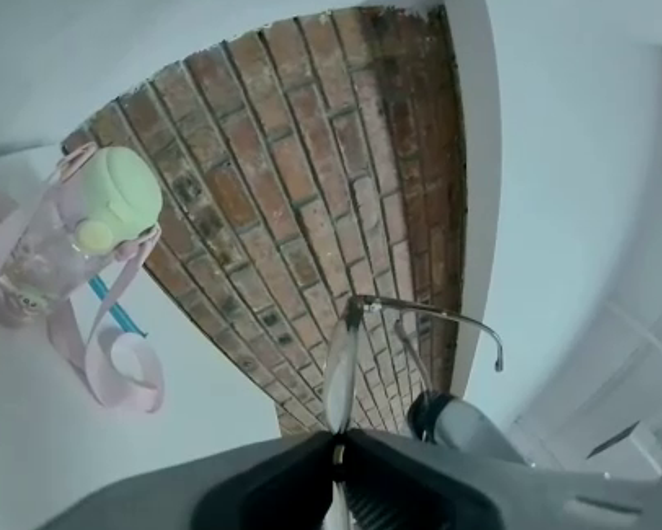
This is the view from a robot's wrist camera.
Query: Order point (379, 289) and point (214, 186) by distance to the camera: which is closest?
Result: Point (214, 186).
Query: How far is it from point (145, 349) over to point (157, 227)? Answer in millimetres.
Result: 202 mm.
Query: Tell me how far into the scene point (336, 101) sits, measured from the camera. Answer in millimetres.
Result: 421 mm.
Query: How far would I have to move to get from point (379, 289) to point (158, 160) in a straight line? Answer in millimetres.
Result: 564 mm.
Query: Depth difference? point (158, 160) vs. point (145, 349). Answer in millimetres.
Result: 83 mm.
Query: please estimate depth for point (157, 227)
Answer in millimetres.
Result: 185 mm.
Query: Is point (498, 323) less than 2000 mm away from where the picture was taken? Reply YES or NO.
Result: YES.
